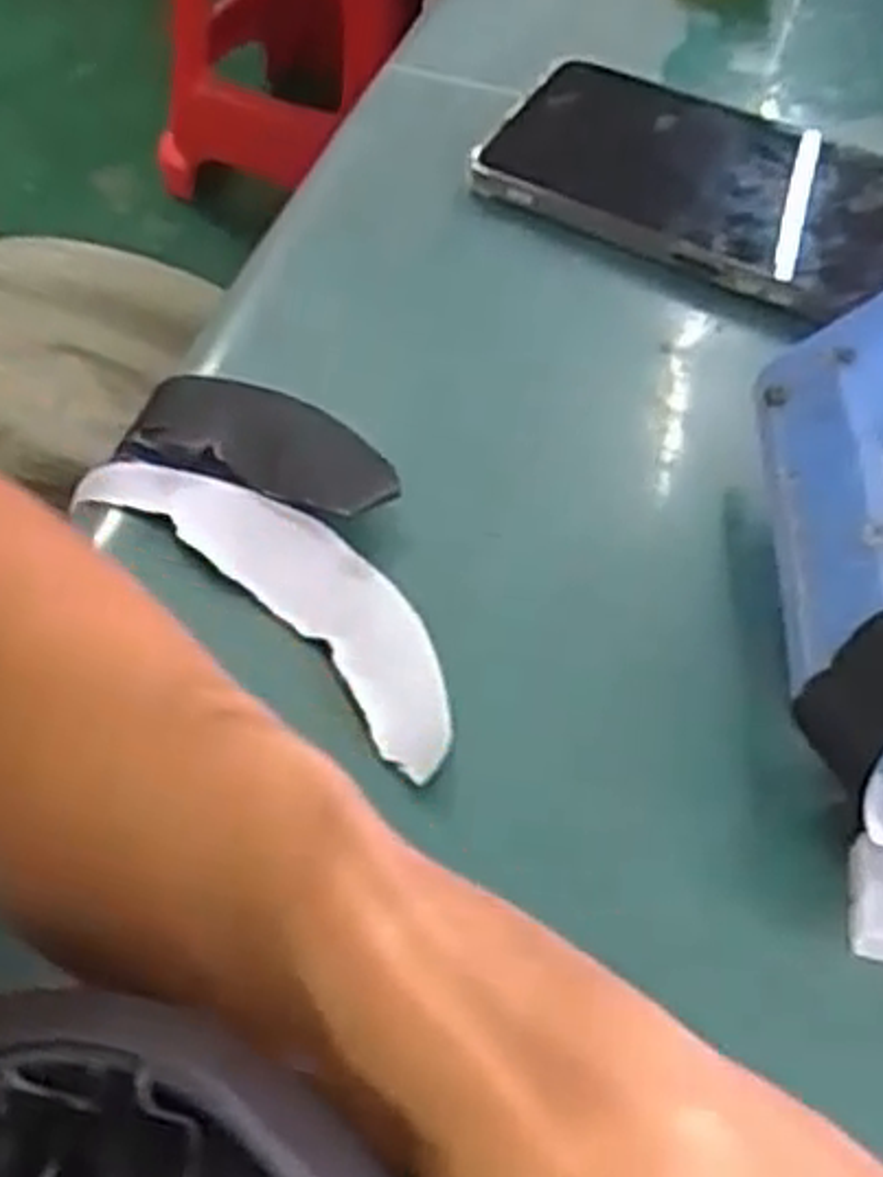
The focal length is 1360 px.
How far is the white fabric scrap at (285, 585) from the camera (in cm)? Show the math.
Edges: (107, 462), (451, 747)
Physical span ≈ 12.0 cm
Apparent span = √((451 - 107)² + (747 - 462)²) = 447 px
Distance from the camera = focal length × physical span / apparent span = 1360 × 12.0 / 447 = 36.5 cm
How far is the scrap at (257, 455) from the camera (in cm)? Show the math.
Edges: (137, 415), (399, 490)
Physical span ≈ 7.9 cm
Apparent span = √((399 - 137)² + (490 - 415)²) = 273 px
Distance from the camera = focal length × physical span / apparent span = 1360 × 7.9 / 273 = 39.4 cm
